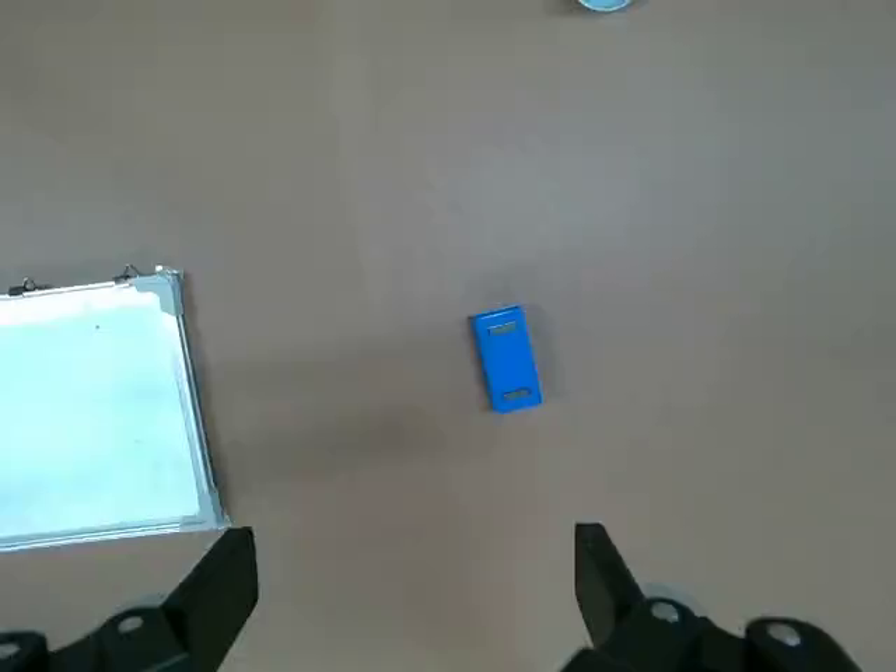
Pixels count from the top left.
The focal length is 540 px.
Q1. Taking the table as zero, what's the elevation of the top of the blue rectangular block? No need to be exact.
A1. approx. 3 centimeters

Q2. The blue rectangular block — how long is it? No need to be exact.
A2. approx. 11 centimeters

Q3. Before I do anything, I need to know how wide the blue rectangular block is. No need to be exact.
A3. approx. 5 centimeters

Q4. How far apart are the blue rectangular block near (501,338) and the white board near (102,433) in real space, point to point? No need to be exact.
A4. approx. 47 centimeters

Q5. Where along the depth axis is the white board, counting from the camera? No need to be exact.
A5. approx. 61 centimeters

